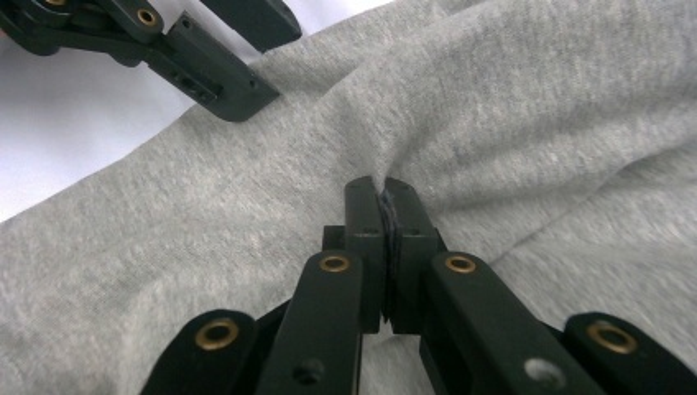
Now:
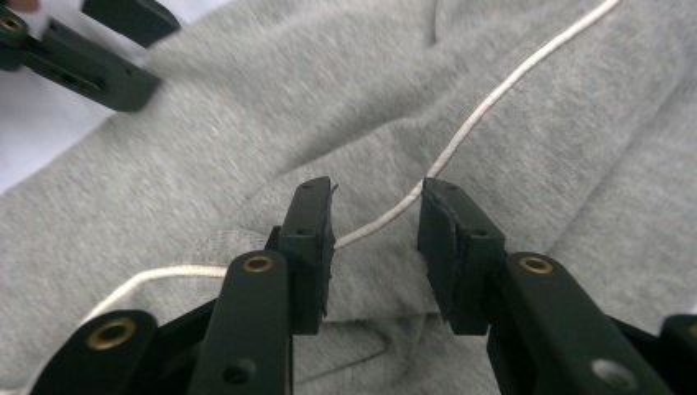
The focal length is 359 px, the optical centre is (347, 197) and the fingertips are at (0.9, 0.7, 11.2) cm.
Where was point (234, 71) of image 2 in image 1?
[351, 91]
